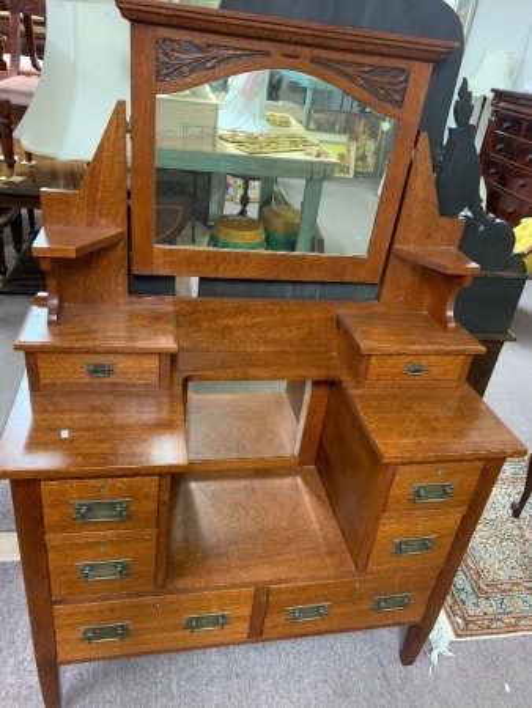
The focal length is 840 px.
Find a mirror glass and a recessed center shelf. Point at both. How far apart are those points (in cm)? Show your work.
Mirror glass: pixel (268, 164), depth ≈ 199.8 cm
Recessed center shelf: pixel (252, 529), depth ≈ 219.6 cm
Offset in the image plane ≈ 91.3 cm
Depth offset = 219.6 - 199.8 = 19.8 cm
Straight-line distance = √(offset in the image plane² + depth offset²) = √(91.3² + 19.8²) = 93.4 cm
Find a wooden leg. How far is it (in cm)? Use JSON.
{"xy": [450, 565], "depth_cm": 212.7}
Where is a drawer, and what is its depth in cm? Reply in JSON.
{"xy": [151, 625], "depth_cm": 203.1}
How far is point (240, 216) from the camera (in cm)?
203.5
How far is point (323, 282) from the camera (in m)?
2.17
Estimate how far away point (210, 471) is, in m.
2.34
